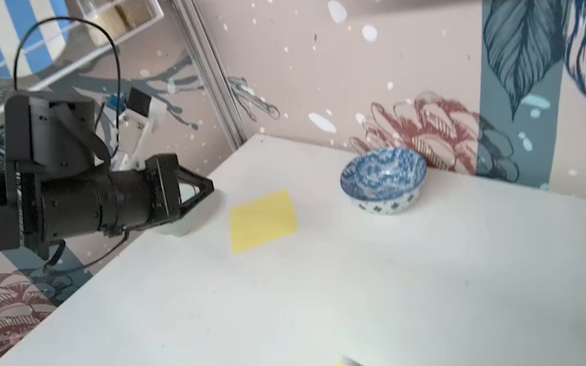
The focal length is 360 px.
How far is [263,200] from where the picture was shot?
678 mm

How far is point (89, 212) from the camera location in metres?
0.312

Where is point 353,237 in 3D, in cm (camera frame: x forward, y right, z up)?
(54.4, 8.5, -7.6)

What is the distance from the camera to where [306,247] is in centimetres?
55.4

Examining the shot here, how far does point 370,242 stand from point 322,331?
5.66 inches

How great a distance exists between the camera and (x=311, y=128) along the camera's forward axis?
30.01 inches

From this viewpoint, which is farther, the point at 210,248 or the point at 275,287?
the point at 210,248

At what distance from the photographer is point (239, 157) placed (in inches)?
32.66

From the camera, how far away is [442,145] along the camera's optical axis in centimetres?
60.0

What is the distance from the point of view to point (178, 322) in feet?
1.674

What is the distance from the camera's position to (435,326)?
1.351ft

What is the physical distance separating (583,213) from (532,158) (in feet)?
0.286

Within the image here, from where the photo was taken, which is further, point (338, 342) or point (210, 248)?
point (210, 248)

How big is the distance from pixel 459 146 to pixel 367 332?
1.016 feet

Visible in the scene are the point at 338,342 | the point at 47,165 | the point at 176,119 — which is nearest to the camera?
the point at 47,165

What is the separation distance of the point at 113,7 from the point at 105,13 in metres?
0.017

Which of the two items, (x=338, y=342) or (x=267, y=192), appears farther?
(x=267, y=192)

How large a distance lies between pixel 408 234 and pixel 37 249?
44.6 centimetres

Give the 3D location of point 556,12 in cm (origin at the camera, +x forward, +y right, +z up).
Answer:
(43.6, 27.9, 17.0)

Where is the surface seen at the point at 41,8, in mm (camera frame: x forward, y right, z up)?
(548, -411, 264)

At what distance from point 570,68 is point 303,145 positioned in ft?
1.438

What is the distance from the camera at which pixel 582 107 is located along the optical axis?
47.0 centimetres

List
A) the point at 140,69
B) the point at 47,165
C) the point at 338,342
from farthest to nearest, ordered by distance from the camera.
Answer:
1. the point at 140,69
2. the point at 338,342
3. the point at 47,165
